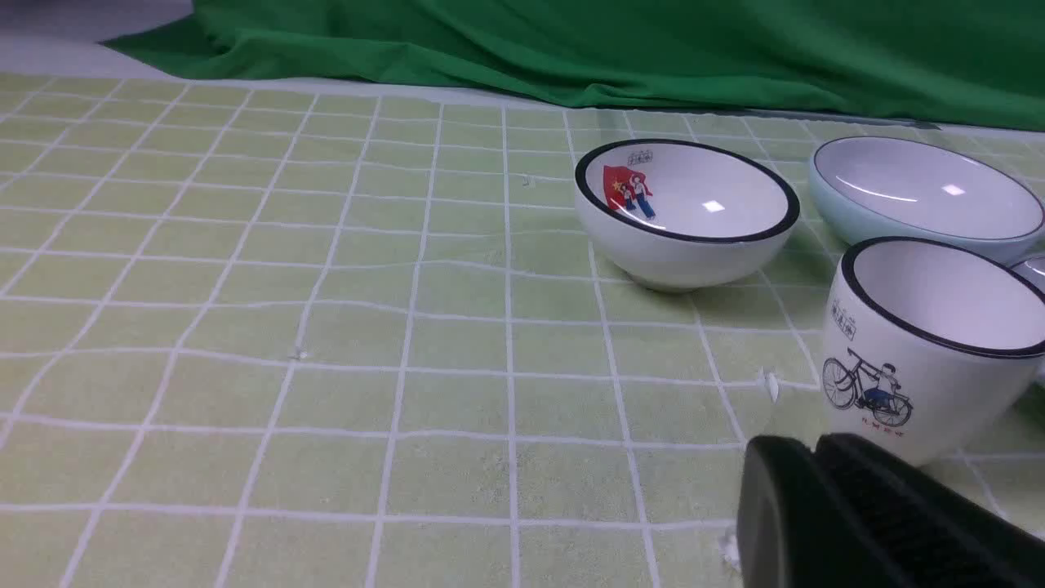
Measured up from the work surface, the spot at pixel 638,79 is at 0.017 metres.
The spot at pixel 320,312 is 0.000 metres above the work surface.
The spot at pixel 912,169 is 0.032 metres above the work surface.
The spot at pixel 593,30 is 0.047 metres above the work surface.
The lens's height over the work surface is 0.219 metres.
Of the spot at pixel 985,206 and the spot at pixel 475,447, the spot at pixel 475,447 is lower.
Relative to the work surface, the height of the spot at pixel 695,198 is 0.026 metres.
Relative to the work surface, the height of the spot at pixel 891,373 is 0.056 metres.
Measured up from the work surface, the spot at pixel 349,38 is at 0.028 metres.
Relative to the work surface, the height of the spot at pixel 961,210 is 0.024 metres.
